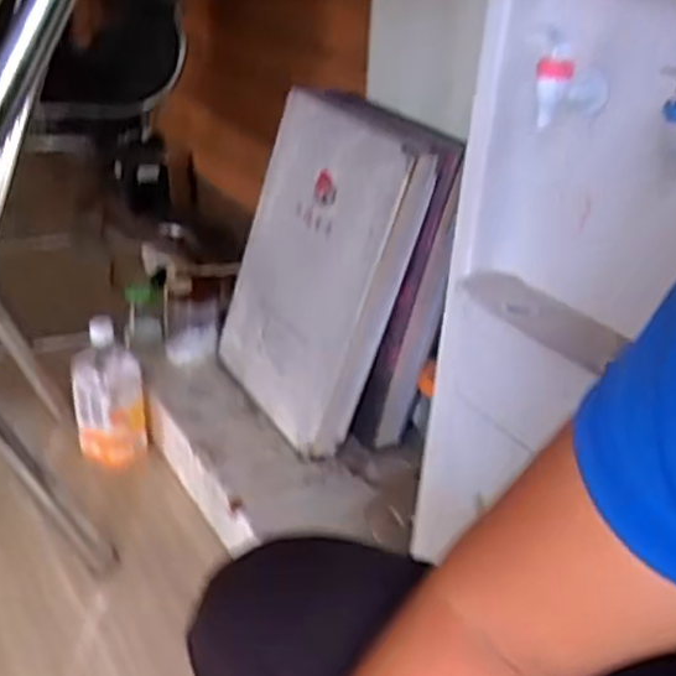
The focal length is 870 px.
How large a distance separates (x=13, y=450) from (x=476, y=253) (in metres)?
0.547

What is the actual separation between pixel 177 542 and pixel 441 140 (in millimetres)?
597

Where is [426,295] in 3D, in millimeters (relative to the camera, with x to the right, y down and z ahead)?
(113, -54, 1124)

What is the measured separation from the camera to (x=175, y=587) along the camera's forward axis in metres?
1.041

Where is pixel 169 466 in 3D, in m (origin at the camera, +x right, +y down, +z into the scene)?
(-0.245, 0.186, 1.239)

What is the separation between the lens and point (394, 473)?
1.149 meters

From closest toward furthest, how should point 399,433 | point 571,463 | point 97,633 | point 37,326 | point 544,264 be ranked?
1. point 571,463
2. point 544,264
3. point 97,633
4. point 399,433
5. point 37,326

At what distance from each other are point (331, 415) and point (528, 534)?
796 millimetres

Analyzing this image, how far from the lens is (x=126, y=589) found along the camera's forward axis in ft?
3.364

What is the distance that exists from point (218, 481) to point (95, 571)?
0.184 meters

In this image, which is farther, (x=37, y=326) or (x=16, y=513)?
(x=37, y=326)

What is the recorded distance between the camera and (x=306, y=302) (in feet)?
3.715

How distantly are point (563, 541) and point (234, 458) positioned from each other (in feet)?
2.682

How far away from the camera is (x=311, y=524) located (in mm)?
1051

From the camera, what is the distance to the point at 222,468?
3.610ft

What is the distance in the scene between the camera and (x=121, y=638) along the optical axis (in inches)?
38.91

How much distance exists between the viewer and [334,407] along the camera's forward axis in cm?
114.4

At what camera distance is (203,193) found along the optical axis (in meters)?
2.139

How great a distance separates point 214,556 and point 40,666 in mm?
243

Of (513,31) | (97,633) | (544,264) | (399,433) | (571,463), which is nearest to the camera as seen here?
(571,463)

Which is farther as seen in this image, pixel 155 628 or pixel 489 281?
pixel 155 628

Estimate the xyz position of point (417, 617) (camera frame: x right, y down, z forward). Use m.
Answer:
(0.035, 0.123, 0.378)

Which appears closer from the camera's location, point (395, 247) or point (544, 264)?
point (544, 264)
